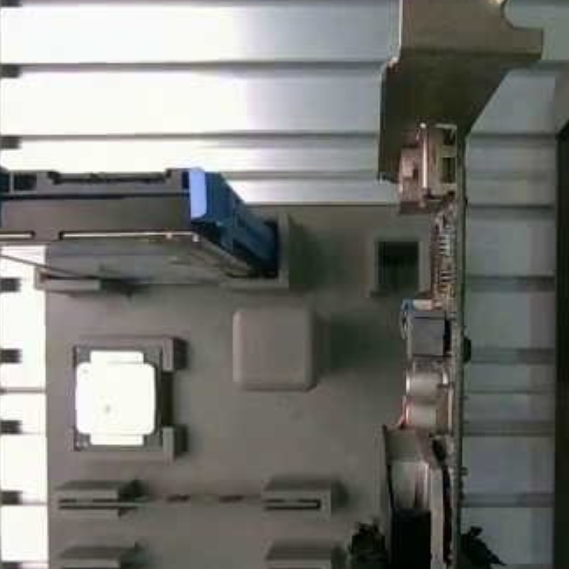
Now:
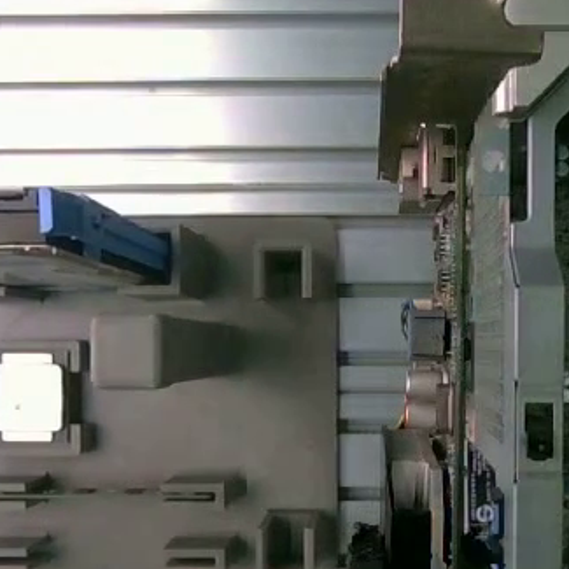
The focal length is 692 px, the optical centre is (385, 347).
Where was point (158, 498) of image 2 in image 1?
[258, 505]
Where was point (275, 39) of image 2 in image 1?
[377, 17]
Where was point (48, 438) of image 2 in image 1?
[139, 442]
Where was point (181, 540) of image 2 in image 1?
[281, 550]
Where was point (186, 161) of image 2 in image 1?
[282, 147]
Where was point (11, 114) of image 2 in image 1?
[94, 97]
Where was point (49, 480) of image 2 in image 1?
[138, 486]
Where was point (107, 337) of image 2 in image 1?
[254, 333]
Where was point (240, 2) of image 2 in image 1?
out of view
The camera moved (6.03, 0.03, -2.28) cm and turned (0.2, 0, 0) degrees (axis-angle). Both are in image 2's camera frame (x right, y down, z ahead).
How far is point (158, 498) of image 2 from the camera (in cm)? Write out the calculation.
In image 1: (258, 505)
Lens distortion: small
Without the rotation = (258, 505) rotated by (-0.2, 0, 0) degrees = (258, 508)
Shift in x = 258 − 158 = 100 px
Pixels from centre = 258 − 385 = -127 px
Depth = (focal length × move right − pixels from centre × move ahead) / shift = (692 × 6.03 − (-127) × (-2.28)) / 100 = (4172.76 − 289.56) / 100 = 3883.2 / 100 = 38.8 cm
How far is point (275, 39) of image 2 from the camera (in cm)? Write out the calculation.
In image 1: (377, 17)
Lens distortion: small
Without the rotation = (377, 17) rotated by (-0.2, 0, 0) degrees = (377, 20)
Shift in x = 377 − 275 = 102 px
Pixels from centre = 377 − 385 = -8 px
Depth = (focal length × move right − pixels from centre × move ahead) / shift = (692 × 6.03 − (-8) × (-2.28)) / 102 = (4172.76 − 18.24) / 102 = 4154.52 / 102 = 40.7 cm
